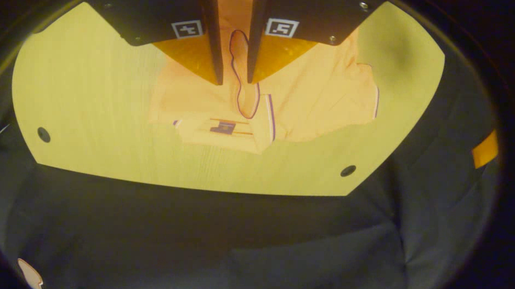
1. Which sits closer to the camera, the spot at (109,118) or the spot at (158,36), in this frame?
The spot at (158,36) is closer.
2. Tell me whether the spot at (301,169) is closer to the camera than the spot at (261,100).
no
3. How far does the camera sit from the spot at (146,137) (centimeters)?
29.4 centimetres or so.
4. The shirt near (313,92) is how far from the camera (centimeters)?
Around 28.0 centimetres.
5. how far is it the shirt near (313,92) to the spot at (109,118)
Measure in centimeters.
They're about 37.5 centimetres apart.
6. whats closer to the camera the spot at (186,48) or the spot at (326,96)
The spot at (186,48), by the look of it.
